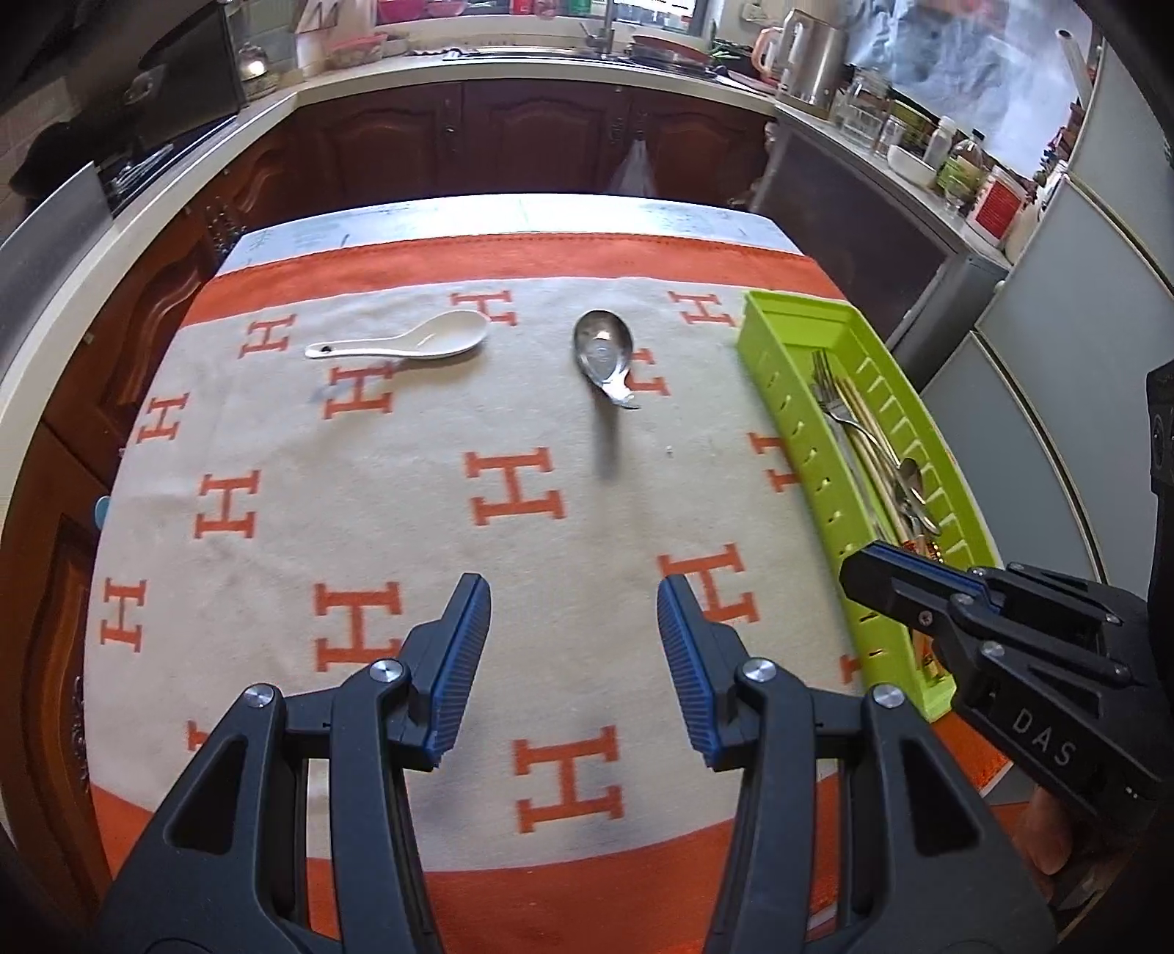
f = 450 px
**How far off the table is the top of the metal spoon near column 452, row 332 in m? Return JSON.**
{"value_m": 0.029}

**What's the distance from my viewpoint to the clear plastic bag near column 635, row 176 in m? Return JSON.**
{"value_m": 0.878}

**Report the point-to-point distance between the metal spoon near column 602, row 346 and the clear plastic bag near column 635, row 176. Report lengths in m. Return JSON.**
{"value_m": 0.821}

